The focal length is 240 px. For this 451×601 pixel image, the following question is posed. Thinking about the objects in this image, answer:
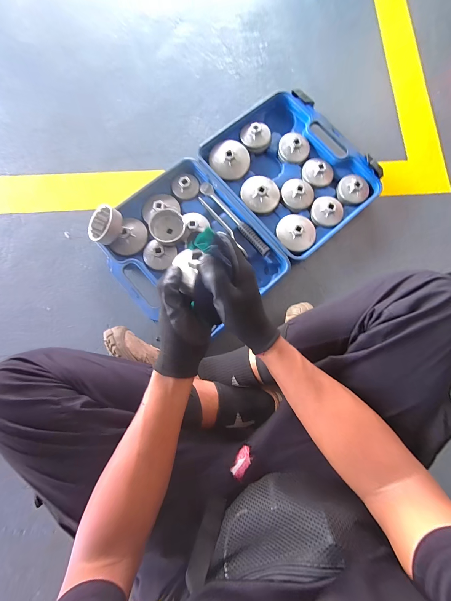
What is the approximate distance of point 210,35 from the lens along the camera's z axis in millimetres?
706

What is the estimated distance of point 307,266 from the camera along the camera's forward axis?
1.969 ft

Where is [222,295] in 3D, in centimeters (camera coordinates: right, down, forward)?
(-0.3, -0.6, 29.4)

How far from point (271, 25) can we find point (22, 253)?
95.5cm

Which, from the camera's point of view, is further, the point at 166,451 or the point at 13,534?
the point at 13,534

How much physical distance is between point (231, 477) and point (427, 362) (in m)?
0.319

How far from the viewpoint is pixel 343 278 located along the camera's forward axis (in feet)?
2.011

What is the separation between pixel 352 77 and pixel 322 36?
161 mm

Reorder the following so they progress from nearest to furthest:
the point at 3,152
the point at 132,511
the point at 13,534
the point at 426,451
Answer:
1. the point at 132,511
2. the point at 426,451
3. the point at 13,534
4. the point at 3,152

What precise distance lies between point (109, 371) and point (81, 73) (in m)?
0.814

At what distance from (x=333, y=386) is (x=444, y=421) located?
6.26 inches

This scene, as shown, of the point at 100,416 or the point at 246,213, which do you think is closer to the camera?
the point at 100,416

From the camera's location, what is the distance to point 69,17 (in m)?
0.709

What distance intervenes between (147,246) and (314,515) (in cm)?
54.6

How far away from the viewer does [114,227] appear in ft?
1.646

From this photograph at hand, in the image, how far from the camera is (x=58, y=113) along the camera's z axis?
634 mm

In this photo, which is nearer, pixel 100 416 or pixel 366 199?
pixel 100 416

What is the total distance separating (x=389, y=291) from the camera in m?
0.340

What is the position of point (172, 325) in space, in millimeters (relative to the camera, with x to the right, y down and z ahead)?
(-67, 31, 302)

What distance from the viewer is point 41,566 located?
1.555 feet

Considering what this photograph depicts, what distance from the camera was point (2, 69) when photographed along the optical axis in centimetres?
64.9

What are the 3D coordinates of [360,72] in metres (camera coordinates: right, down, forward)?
(0.375, -0.630, 0.665)

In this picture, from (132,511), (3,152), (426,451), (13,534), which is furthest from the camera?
(3,152)
